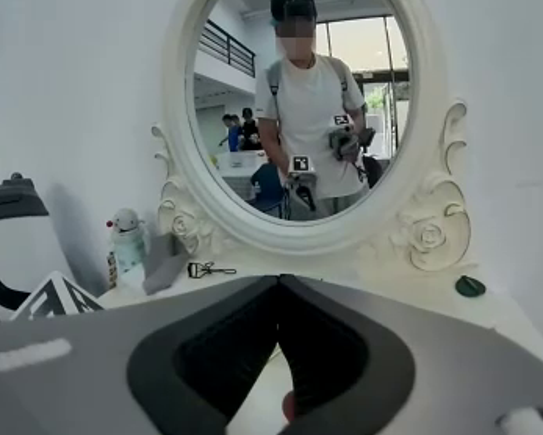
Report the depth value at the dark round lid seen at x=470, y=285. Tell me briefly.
Roughly 35.0 cm from the viewpoint.
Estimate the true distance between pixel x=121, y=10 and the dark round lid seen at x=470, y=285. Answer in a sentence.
That's roughly 98.5 cm.
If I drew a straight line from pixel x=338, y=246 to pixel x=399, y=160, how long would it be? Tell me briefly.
Estimated: 18.8 cm.
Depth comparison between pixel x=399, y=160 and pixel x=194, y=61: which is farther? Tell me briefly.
Pixel x=194, y=61, by depth.
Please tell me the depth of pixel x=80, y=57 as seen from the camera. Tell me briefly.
Close to 49.1 cm.
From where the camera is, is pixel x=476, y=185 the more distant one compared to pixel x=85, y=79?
No.
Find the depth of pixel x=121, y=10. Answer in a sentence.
Its depth is about 39.9 cm.
